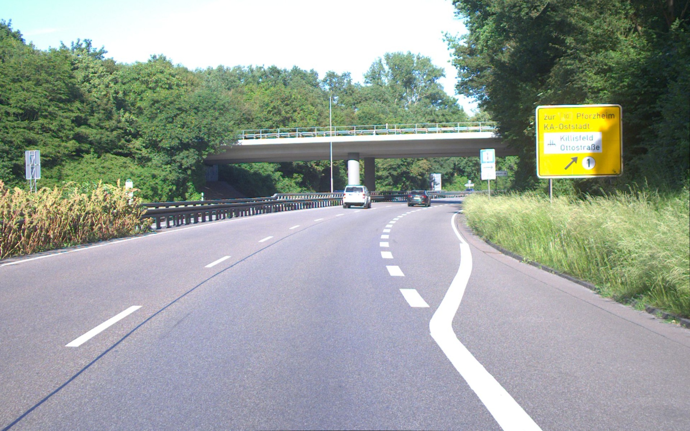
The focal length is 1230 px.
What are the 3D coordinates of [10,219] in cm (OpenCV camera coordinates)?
(-671, 18, 2486)

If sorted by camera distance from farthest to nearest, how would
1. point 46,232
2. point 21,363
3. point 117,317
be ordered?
point 46,232 > point 117,317 > point 21,363

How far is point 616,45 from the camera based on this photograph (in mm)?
42369

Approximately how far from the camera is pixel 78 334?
1158cm

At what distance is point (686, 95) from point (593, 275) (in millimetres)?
13283

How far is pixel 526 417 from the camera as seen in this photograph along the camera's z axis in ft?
26.3

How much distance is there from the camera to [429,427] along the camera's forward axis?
25.2 feet

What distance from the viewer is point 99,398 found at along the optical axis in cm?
838

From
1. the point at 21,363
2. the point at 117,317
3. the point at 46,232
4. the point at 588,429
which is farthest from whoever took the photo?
the point at 46,232

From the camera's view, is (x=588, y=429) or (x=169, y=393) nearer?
(x=588, y=429)

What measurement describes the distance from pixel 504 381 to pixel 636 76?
29.2 meters

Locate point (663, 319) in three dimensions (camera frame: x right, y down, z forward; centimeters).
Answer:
(375, 125, 1439)

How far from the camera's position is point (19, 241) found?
24963mm

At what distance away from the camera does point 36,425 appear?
7352 millimetres

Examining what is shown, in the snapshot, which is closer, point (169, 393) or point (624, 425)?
point (624, 425)

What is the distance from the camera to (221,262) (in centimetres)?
2204

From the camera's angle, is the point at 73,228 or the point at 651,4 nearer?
the point at 73,228

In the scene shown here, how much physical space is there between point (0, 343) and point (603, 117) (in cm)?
2816

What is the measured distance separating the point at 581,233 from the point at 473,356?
12.8 meters

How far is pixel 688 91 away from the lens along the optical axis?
106 feet

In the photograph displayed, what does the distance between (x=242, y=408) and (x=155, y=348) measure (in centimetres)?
302

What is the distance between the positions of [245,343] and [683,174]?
21.9 metres

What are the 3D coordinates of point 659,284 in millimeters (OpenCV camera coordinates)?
(4322, 1003, 16784)
